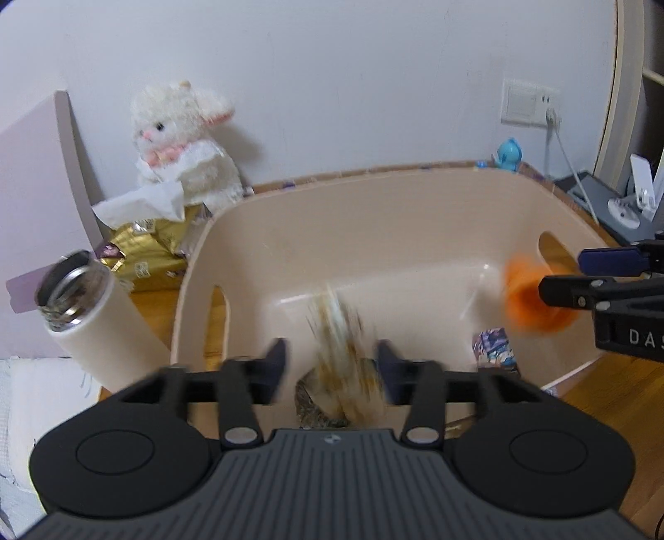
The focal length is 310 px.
Depth comparison of the point at (476, 338) and the point at (184, 315): the farther is the point at (476, 338).
The depth of the point at (377, 213) is 10.8 inches.
From the viewpoint of this photo, the point at (121, 364) is 6.5 inches away.
The estimated distance from the point at (121, 364) to the point at (230, 97) is 16.2 inches.
The distance between the camera and the point at (390, 158) comes out to 20.8 inches.
The distance from the camera to the point at (557, 58) is 15.7 inches.
